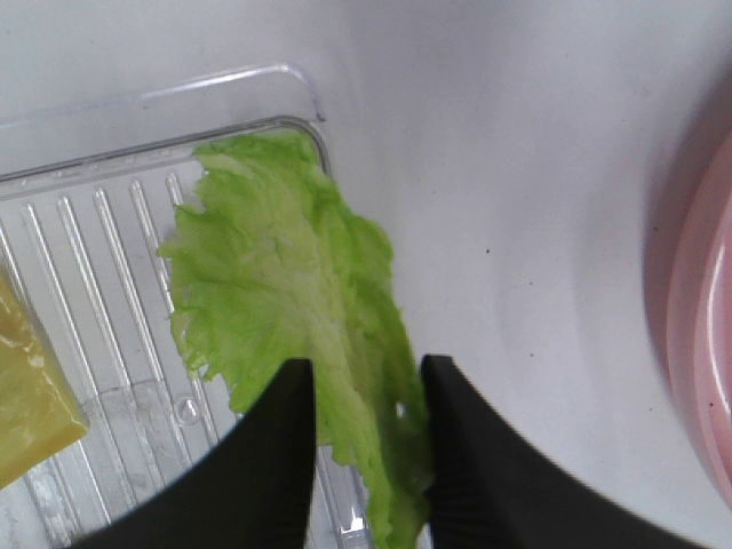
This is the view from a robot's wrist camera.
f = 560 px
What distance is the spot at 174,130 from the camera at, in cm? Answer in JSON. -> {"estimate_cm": 16.9}
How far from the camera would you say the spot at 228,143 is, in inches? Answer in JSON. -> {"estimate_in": 6.6}
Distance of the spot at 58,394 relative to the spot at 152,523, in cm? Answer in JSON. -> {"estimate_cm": 13.7}
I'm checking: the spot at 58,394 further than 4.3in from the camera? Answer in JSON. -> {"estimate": true}
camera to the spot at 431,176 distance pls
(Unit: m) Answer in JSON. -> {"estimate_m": 0.175}
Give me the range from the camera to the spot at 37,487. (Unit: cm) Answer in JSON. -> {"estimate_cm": 19.3}
